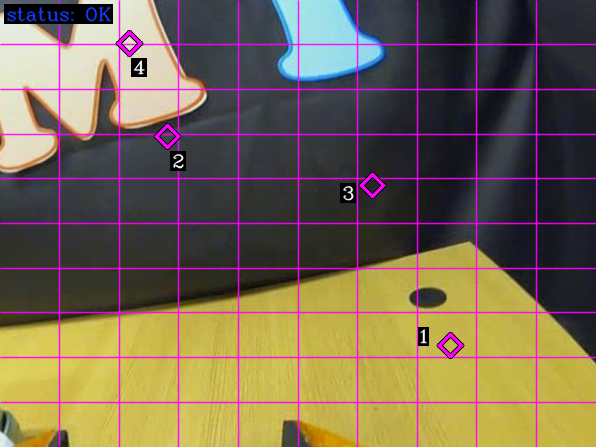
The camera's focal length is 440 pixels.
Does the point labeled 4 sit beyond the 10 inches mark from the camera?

Yes.

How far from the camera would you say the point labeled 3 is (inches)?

28.1

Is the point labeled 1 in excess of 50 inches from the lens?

No.

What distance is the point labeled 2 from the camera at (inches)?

24.7

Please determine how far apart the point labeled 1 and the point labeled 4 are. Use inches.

26.2

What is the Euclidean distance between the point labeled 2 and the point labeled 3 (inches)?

13.5

